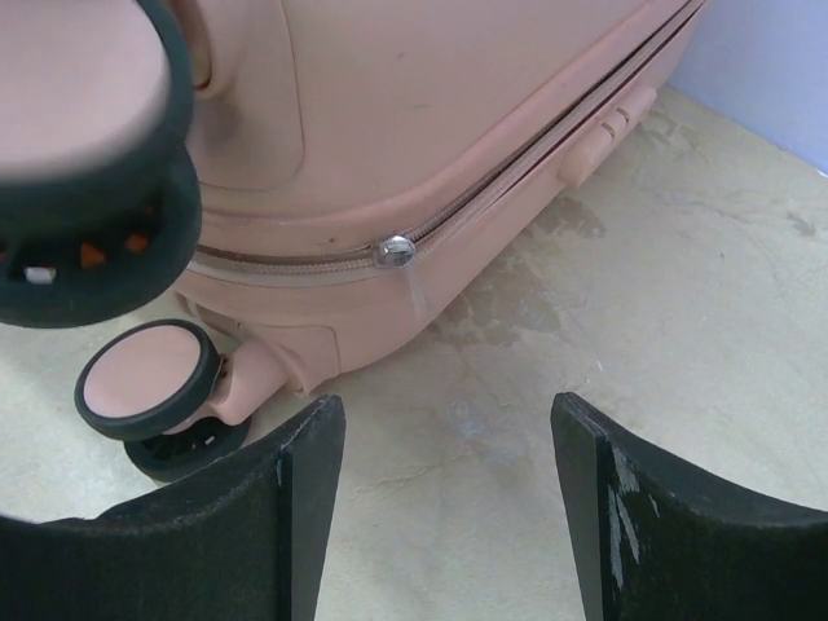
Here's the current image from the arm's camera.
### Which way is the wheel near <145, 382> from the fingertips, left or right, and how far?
left 122 mm

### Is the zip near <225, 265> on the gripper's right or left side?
left

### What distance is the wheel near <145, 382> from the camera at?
roughly 223 mm

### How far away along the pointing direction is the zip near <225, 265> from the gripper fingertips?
roughly 63 mm

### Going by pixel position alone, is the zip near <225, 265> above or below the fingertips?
above

